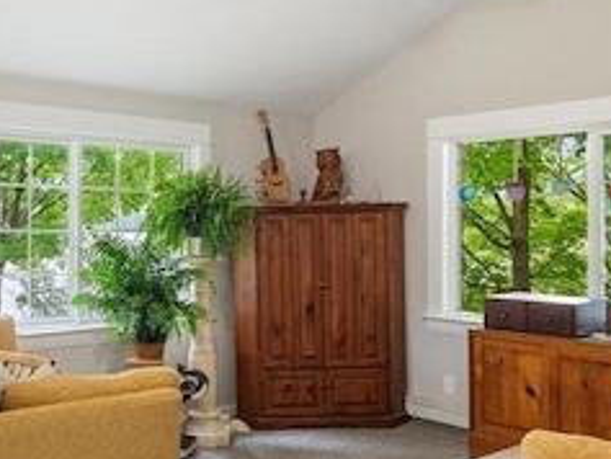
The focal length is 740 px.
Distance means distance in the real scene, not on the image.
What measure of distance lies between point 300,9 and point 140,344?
2.10 metres

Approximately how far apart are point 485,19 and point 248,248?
1.99 metres

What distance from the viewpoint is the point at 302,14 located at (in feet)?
13.9

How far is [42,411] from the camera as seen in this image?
220 centimetres

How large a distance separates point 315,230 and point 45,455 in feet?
9.52

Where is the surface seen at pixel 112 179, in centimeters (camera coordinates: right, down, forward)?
(-125, -32, 464)

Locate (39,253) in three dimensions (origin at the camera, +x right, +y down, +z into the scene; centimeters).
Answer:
(-160, 15, 425)

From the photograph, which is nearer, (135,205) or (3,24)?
(3,24)

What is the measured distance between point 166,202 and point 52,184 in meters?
0.70

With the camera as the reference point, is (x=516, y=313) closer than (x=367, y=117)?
Yes

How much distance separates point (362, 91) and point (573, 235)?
164 centimetres

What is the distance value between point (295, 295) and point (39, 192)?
5.69 ft

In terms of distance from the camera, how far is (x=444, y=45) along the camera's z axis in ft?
16.3

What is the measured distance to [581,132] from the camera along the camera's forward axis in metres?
4.63

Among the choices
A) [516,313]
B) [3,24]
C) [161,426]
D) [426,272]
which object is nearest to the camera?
[161,426]

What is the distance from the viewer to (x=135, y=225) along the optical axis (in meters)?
4.74

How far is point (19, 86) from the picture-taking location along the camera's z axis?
3.99m

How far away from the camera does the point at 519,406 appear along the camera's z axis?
4.16 metres

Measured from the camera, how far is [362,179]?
5.38m

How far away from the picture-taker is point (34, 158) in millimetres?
4213

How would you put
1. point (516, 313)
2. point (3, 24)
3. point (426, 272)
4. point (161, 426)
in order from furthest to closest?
point (426, 272) > point (516, 313) > point (3, 24) > point (161, 426)

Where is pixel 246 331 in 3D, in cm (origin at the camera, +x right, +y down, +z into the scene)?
(-41, 66, 486)

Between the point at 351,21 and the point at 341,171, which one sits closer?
the point at 351,21
